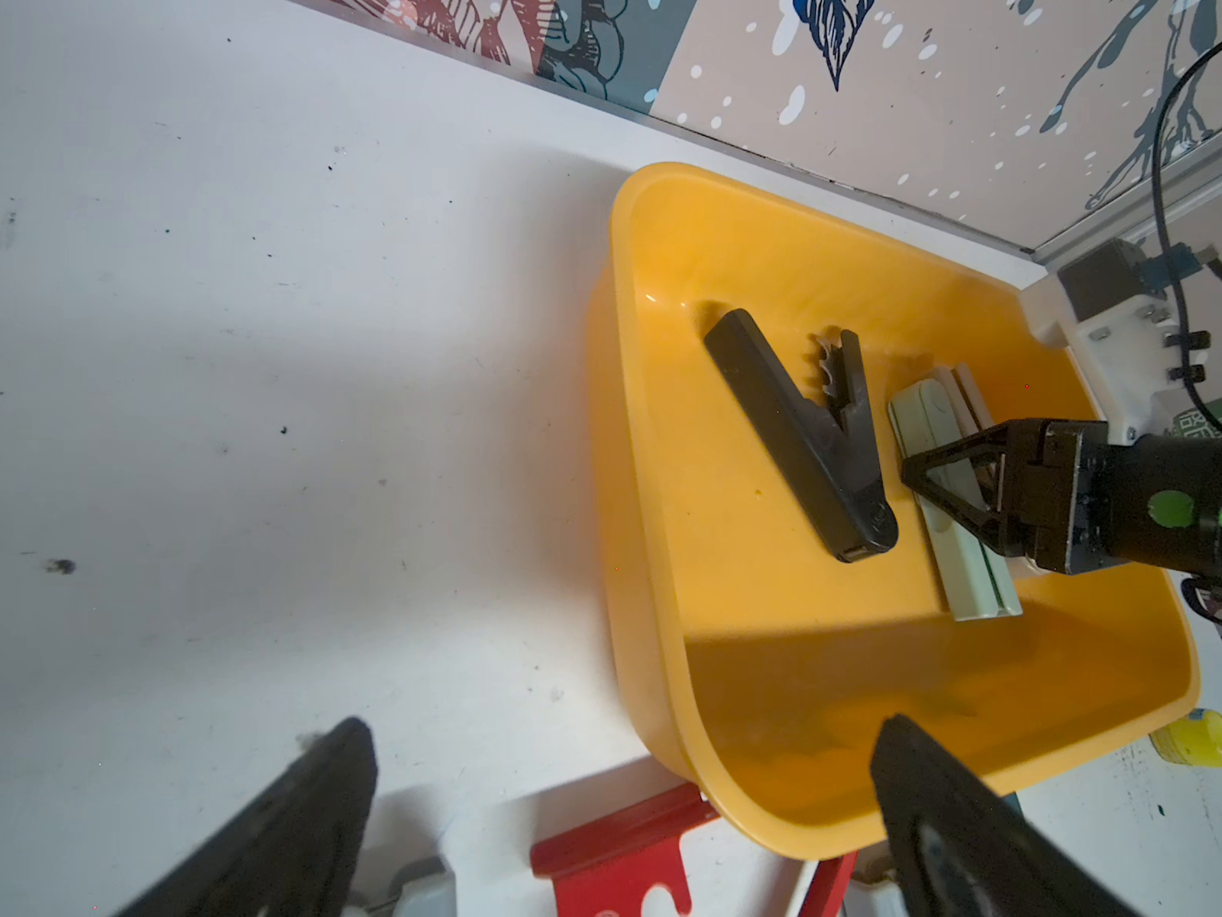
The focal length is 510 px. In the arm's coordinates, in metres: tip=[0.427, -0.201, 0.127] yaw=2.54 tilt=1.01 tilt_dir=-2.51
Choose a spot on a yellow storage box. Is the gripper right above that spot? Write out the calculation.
Yellow storage box: pixel (623, 398)
Where the gripper would land: (481, 729)
Error right in the image ≈ 0.021 m
Error up in the image ≈ 0.095 m
Image right, in the arm's axes = (cos(yaw), sin(yaw)) = (cos(2.54), sin(2.54)) = (-0.824, 0.566)
Image up, in the arm's axes = (-sin(yaw), cos(yaw)) = (-0.566, -0.824)
Move = error right × image right + error up × image up = 0.021 × (-0.824, 0.566) + 0.095 × (-0.566, -0.824) = (-0.071, -0.066) m
Goal = tip + move = (0.427, -0.201) + (-0.071, -0.066) = (0.356, -0.267) m
Distance to move = √((-0.071)² + (-0.066)²) = 0.097 m
Lined up (within 0.02 m)? 0.097 ≥ 0.02, so no
